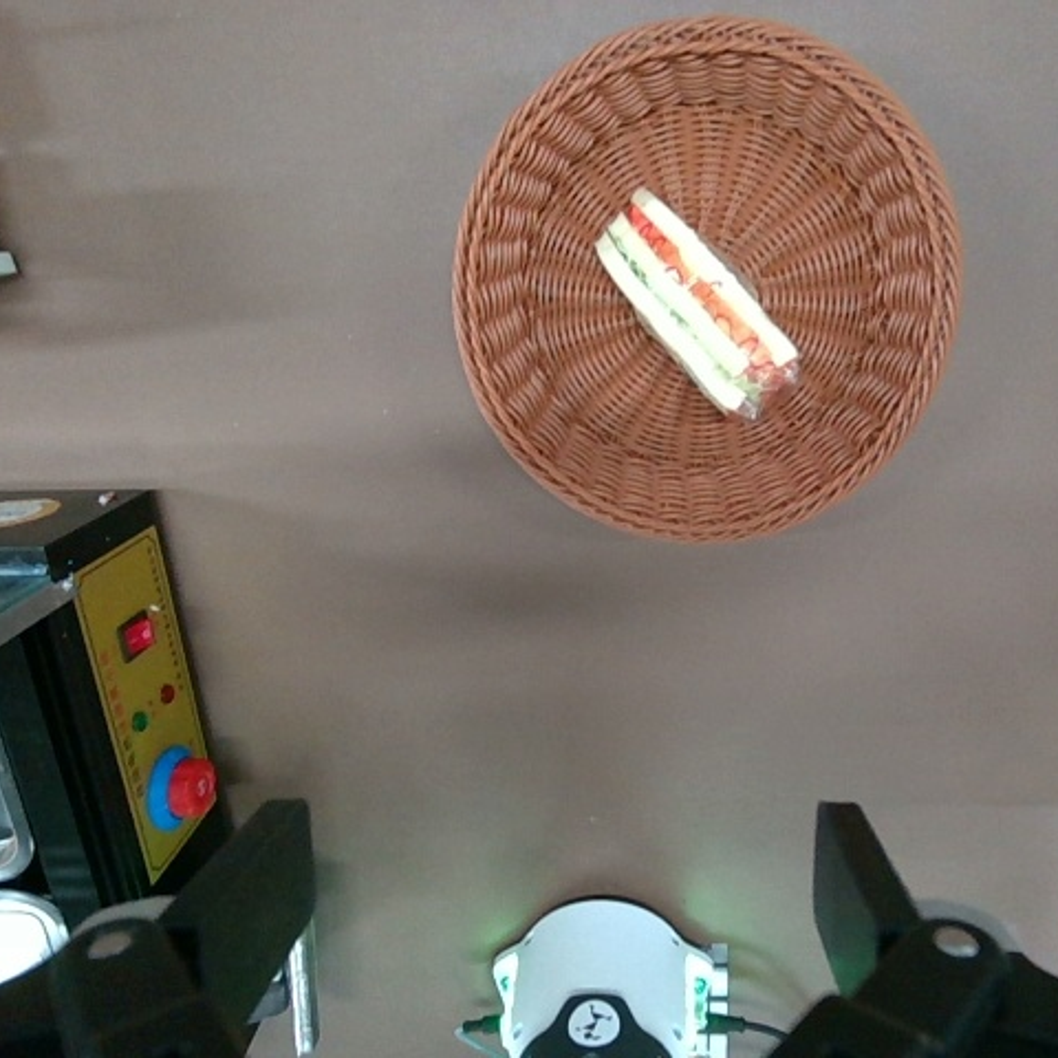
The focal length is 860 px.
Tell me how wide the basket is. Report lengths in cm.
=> 28.8 cm
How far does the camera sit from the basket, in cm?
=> 53.0 cm
